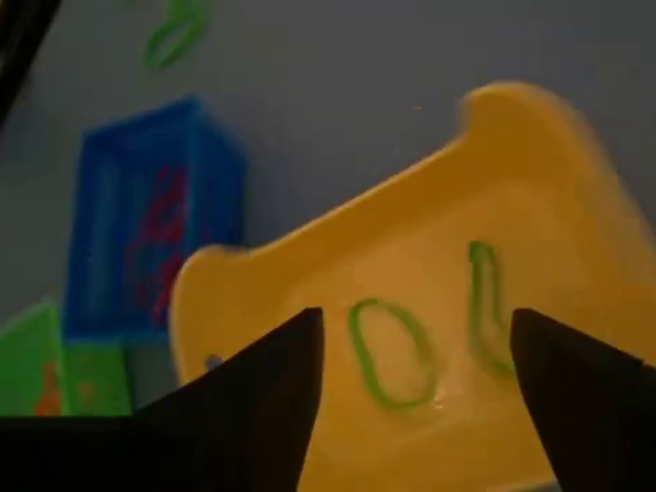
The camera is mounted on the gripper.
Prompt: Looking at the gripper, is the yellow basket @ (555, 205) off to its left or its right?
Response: right

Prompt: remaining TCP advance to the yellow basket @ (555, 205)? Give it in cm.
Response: 12.4 cm from the fingertips.

